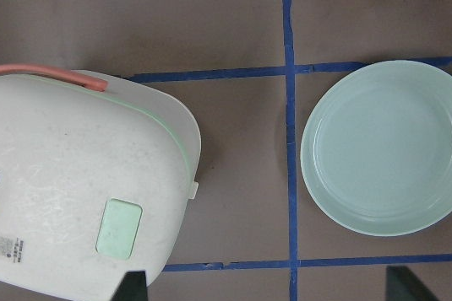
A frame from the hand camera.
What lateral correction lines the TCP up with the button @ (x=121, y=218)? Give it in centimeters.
9.4 cm left
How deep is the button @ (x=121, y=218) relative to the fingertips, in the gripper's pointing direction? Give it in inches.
approximately 4.7 in
